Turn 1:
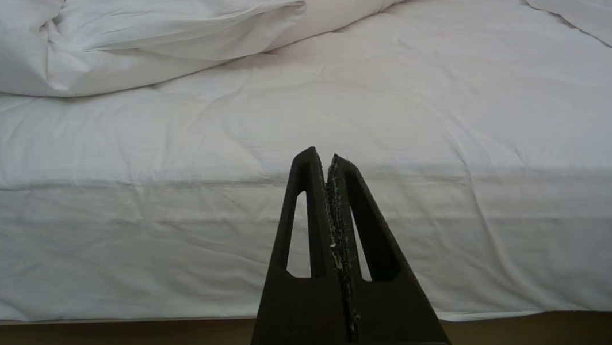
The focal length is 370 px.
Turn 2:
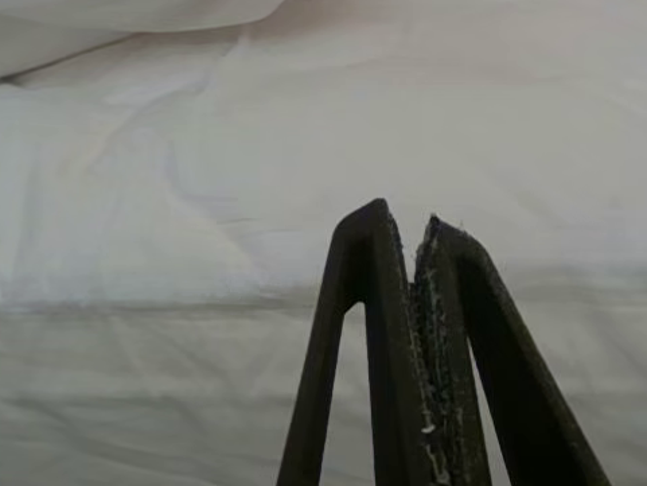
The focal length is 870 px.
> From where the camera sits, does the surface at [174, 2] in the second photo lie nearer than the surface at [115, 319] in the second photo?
No
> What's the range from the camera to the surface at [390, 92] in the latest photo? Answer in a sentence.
The distance from the camera to the surface at [390, 92] in the latest photo is 47.5 cm.
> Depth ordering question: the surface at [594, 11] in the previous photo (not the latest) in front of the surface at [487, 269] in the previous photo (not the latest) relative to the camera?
No
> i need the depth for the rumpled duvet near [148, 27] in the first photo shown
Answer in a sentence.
From where the picture was taken, the rumpled duvet near [148, 27] in the first photo shown is about 43.3 cm away.
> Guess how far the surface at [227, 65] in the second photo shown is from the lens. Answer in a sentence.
The depth of the surface at [227, 65] in the second photo shown is 50.4 cm.
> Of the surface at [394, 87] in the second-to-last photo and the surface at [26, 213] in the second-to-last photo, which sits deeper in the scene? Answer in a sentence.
Of the surface at [394, 87] in the second-to-last photo and the surface at [26, 213] in the second-to-last photo, the one sitting further away is the surface at [394, 87] in the second-to-last photo.
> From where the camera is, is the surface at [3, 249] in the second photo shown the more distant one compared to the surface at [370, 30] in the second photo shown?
No
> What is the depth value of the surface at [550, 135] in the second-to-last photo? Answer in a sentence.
The camera sees the surface at [550, 135] in the second-to-last photo at a depth of 42.8 cm.
